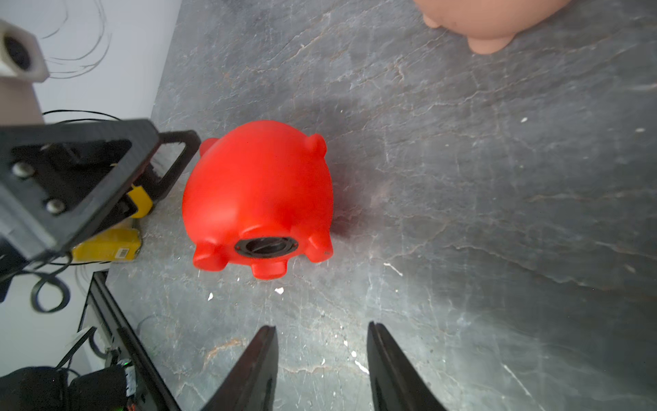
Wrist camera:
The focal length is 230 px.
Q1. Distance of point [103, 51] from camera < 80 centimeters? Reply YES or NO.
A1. YES

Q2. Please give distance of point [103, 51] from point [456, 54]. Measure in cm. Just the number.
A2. 65.1

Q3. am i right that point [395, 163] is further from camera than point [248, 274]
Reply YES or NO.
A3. NO

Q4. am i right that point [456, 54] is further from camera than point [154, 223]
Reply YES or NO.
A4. NO

